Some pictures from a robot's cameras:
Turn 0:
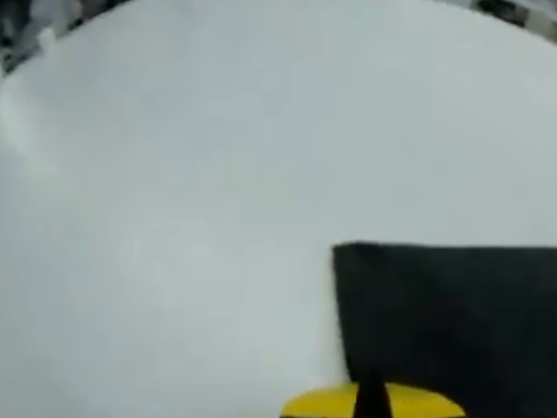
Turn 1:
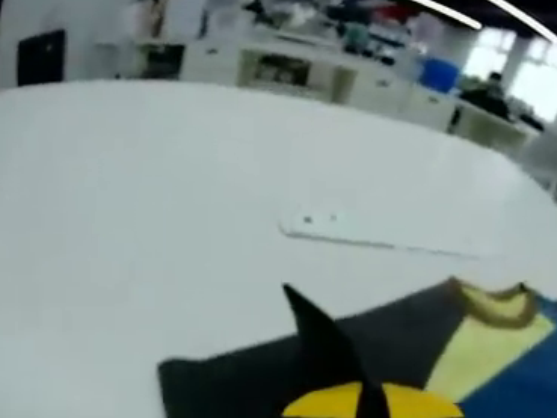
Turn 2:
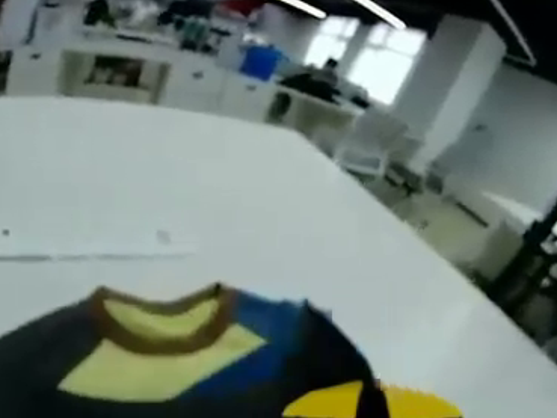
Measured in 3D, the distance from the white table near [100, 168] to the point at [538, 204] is 476 centimeters.
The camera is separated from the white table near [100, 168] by 43 centimeters.
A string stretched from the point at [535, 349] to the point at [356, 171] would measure 204 centimeters.
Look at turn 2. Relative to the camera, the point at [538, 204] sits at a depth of 335 centimeters.
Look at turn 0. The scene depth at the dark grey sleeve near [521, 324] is 11 centimeters.
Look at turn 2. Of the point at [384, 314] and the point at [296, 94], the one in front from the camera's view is the point at [384, 314].
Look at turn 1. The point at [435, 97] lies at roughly 203 centimeters from the camera.
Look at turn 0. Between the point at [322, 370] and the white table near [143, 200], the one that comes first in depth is the point at [322, 370].
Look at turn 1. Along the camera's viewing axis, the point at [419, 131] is 81 centimeters out.
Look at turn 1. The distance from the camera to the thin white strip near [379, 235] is 36 centimeters.
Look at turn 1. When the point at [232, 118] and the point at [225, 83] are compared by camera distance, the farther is the point at [225, 83].
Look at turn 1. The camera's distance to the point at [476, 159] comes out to 74 centimeters.
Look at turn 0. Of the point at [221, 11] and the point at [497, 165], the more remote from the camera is the point at [221, 11].
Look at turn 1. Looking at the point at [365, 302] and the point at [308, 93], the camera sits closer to the point at [365, 302].
